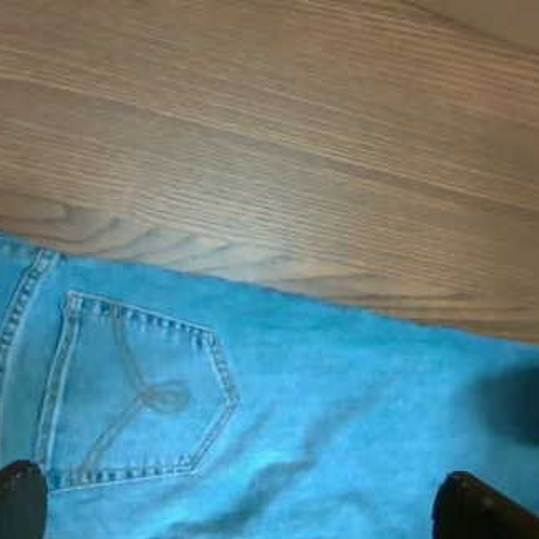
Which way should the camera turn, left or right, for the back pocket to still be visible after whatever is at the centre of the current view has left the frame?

left

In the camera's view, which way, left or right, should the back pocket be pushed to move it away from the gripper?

left

